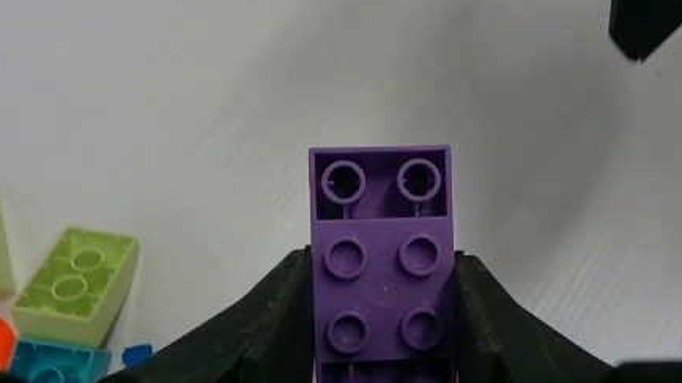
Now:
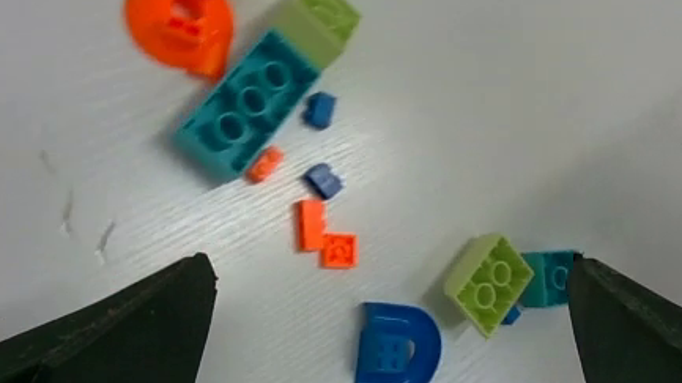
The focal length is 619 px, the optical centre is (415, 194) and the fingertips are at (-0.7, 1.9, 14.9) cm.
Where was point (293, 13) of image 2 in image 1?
[27, 316]
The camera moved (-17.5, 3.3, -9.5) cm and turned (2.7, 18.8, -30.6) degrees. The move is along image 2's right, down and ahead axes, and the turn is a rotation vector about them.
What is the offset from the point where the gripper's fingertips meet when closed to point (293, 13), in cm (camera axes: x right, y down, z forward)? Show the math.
Same point in image 1: (27, 316)
Lens distortion: small
Corrected for the turn = (27, 316) rotated by (-2.7, -18.8, 30.6) degrees = (-361, 35)
Parallax in x = -361 - 293 = -654 px
Pixels from centre = -361 - 415 = -776 px
Depth = (focal length × move right - pixels from centre × move ahead) / parallax = (619 × (-17.5) - (-776) × (-9.5)) / (-654) = (-10832.5 - 7372) / (-654) = -18204.5 / (-654) = 27.8 cm
Right of the camera = (x - centre x) × depth / focal length = (293 - 415) × 27.8 / 619 = -5.5 cm
Down from the camera = (y - centre y) × depth / focal length = (13 - 194) × 27.8 / 619 = -8.1 cm
Offset = (right, down, depth) - fingertips = (-5.5, -8.1, 27.8) - (-0.7, 1.9, 14.9) = (-4.8, -10.0, 12.9) cm
Between the fingers? no
